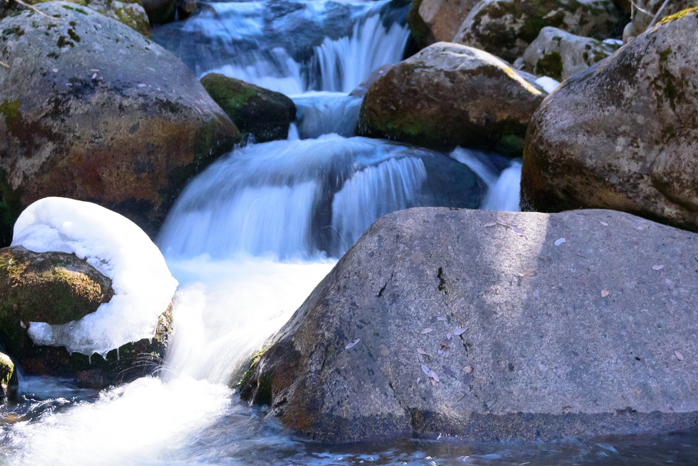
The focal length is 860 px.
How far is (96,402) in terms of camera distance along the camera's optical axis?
15.9 ft

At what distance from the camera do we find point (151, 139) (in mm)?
7293

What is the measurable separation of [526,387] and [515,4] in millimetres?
6114

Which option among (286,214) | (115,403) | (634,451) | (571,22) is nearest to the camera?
(634,451)

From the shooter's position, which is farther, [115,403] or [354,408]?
[115,403]

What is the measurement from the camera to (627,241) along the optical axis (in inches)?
181

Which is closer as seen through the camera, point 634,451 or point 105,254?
point 634,451

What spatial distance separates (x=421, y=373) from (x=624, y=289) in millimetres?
1158

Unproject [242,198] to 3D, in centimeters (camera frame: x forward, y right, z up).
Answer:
(742, -92, 30)

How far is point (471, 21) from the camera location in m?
9.38

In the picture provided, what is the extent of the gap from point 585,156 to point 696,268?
3.70ft

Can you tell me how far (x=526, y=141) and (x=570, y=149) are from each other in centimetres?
48

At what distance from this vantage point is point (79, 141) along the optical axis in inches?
280

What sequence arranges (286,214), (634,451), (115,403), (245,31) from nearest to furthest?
(634,451) → (115,403) → (286,214) → (245,31)

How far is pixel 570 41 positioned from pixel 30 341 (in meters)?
5.66

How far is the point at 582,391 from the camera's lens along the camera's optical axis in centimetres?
403

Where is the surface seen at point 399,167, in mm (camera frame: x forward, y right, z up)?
(7448, 441, 570)

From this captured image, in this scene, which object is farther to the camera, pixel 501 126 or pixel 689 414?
pixel 501 126

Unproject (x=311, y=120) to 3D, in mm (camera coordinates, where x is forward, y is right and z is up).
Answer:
(9011, -395, 1181)

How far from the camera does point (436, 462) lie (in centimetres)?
374

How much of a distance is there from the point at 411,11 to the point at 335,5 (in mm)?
1581

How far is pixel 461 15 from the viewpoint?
1059cm

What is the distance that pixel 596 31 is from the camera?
8.99m
